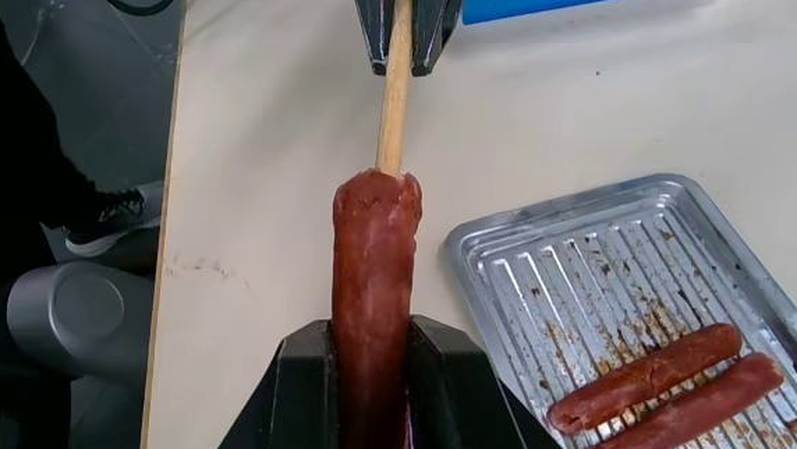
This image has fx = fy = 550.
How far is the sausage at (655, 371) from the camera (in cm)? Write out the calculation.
Actual span ≈ 8.9 cm
Edge pixels: (553, 423), (738, 331)
Apparent span = √((738 - 553)² + (423 - 331)²) = 207 px
Distance from the camera = focal length · actual span / apparent span = 550 · 8.9 / 207 = 23.6 cm
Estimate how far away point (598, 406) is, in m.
0.231
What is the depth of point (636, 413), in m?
0.235
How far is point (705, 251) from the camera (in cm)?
26.5
